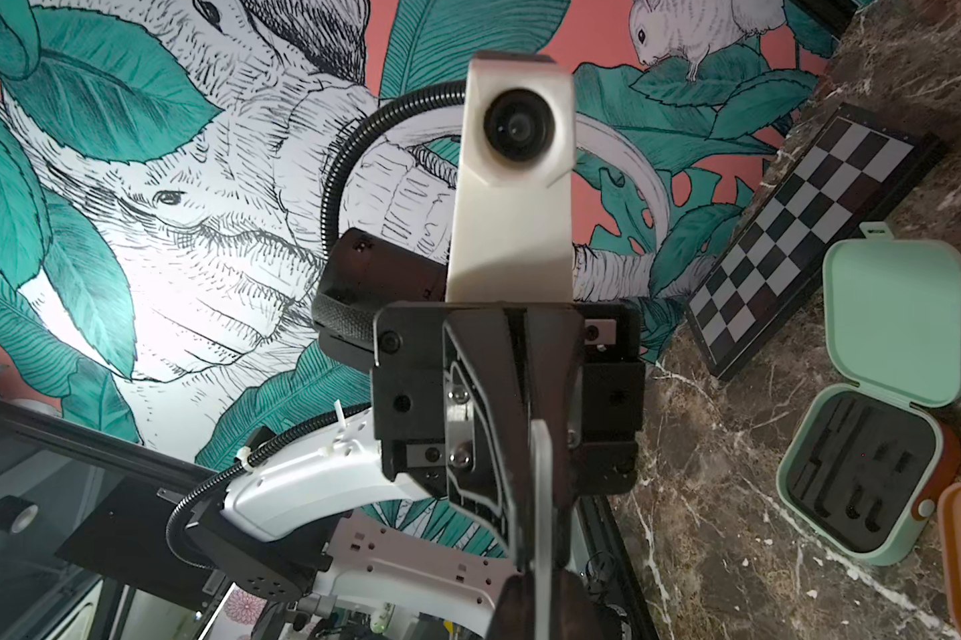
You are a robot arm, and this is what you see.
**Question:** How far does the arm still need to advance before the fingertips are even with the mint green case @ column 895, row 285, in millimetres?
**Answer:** 233

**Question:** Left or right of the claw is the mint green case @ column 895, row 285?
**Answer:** right

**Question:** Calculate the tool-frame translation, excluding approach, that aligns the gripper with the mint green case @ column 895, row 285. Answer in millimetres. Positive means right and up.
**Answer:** (246, -27)

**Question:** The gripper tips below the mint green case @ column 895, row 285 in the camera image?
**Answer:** yes

